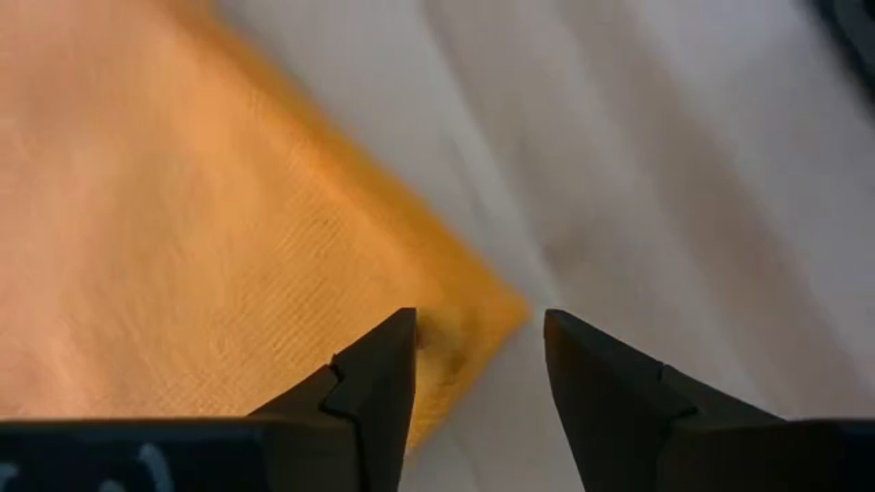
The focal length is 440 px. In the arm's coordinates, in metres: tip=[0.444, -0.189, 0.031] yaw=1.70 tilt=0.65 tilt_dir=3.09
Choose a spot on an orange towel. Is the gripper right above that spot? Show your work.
Orange towel: at (216, 243)
Spot straight below the gripper: (474, 331)
Error right in the image ≈ -0.069 m
Error up in the image ≈ 0.022 m
Image right, in the arm's axes = (cos(yaw), sin(yaw)) = (cos(1.70), sin(1.70)) = (-0.129, 0.992)
Image up, in the arm's axes = (-sin(yaw), cos(yaw)) = (-0.992, -0.129)
Move = error right * image right + error up * image up = -0.069 * (-0.129, 0.992) + 0.022 * (-0.992, -0.129) = (-0.013, -0.071) m
Goal = tip + move = (0.444, -0.189) + (-0.013, -0.071) = (0.431, -0.260) m
Length of the move = sqrt((-0.013)^2 + (-0.071)^2) = 0.072 m
Lined up (within 0.02 m)? 0.072 >= 0.02, so no
